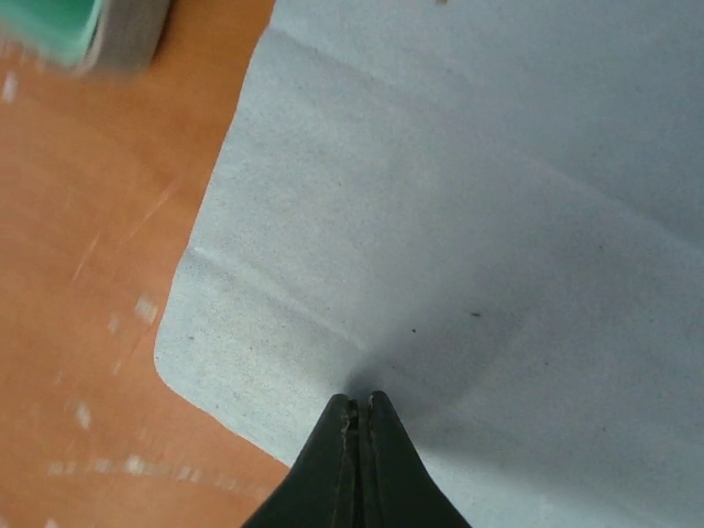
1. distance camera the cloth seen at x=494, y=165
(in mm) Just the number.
75
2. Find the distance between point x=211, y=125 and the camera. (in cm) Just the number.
8.6
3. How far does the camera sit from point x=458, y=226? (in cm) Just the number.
7.9
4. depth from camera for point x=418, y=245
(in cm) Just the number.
8.2
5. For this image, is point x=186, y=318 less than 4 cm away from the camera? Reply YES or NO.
NO
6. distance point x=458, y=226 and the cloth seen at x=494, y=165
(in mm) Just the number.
12
